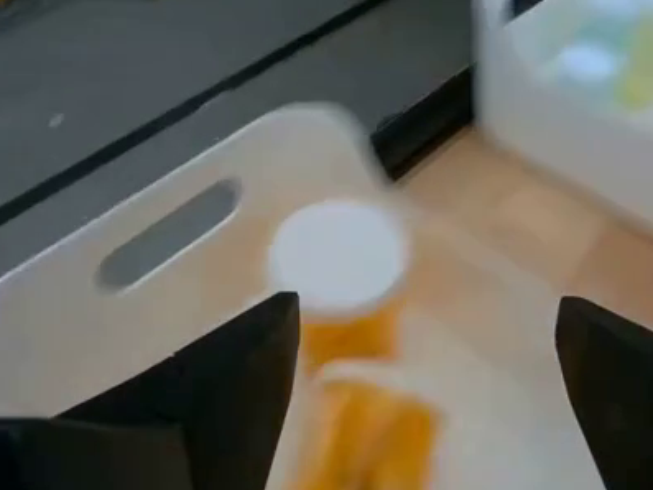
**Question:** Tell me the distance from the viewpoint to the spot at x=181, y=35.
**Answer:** 212.6 cm.

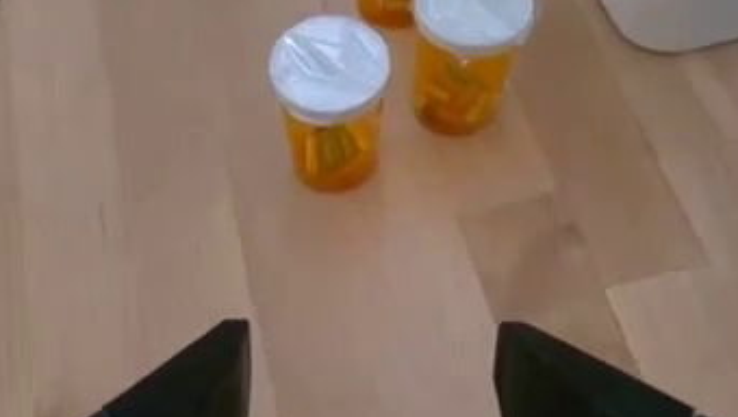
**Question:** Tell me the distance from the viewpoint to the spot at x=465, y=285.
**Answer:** 29.0 cm.

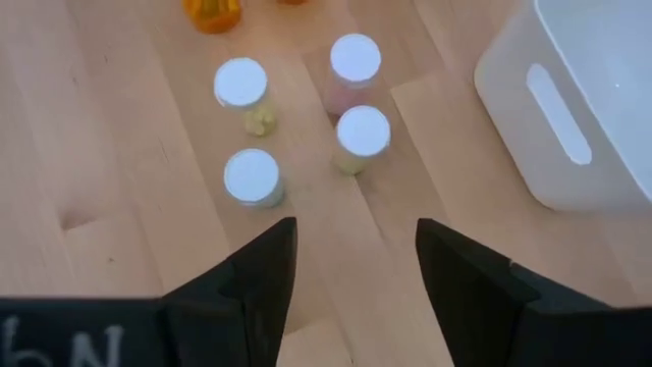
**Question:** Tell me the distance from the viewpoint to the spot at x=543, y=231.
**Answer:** 21.6 cm.

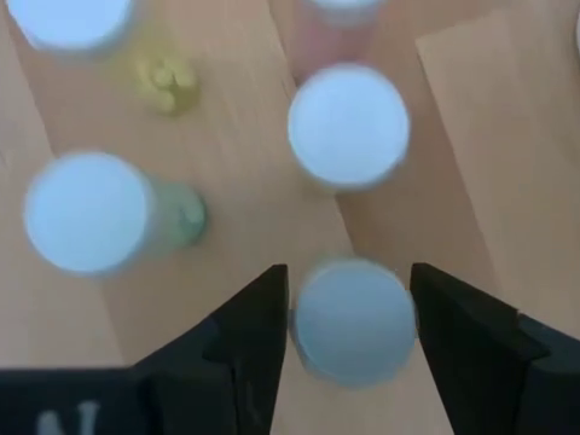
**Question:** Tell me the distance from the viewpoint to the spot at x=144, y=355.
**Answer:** 14.5 cm.

